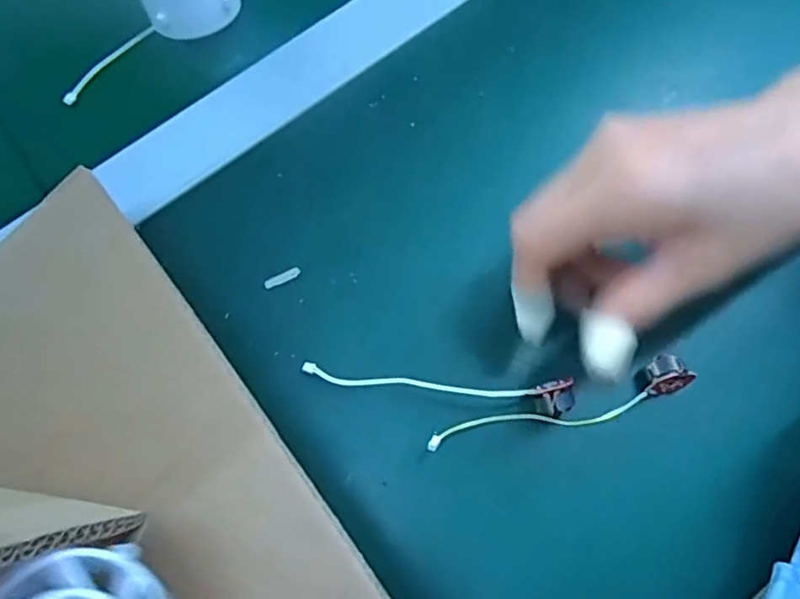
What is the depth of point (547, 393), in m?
0.259
